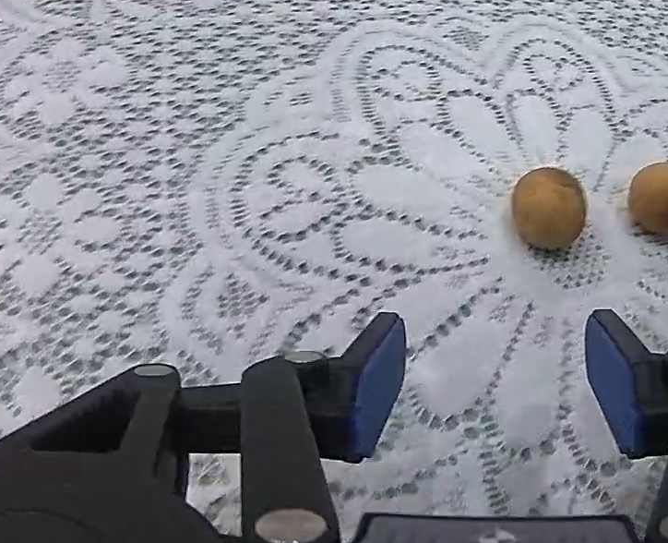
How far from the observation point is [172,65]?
0.266 meters

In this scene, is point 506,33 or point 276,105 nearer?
point 276,105

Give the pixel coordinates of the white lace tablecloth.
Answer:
[124, 102]

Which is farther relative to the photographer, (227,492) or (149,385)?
(227,492)

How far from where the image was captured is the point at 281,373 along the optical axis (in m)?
0.108

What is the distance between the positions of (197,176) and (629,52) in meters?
0.208

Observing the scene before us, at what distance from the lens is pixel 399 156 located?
0.809ft

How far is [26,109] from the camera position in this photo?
0.808ft

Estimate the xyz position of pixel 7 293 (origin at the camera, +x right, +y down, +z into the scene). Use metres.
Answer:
(-0.105, 0.010, 0.203)

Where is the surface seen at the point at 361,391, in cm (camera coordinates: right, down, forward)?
(0.4, 2.0, 11.4)

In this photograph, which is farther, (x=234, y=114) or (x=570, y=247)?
(x=234, y=114)

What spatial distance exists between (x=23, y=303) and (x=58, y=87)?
9.7 centimetres

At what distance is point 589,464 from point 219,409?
0.130 m

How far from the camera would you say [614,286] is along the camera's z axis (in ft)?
0.717

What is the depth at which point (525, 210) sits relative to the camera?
0.213 metres

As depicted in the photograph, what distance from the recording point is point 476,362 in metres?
0.202

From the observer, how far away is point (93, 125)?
0.805 ft

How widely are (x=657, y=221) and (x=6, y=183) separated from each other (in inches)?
9.11
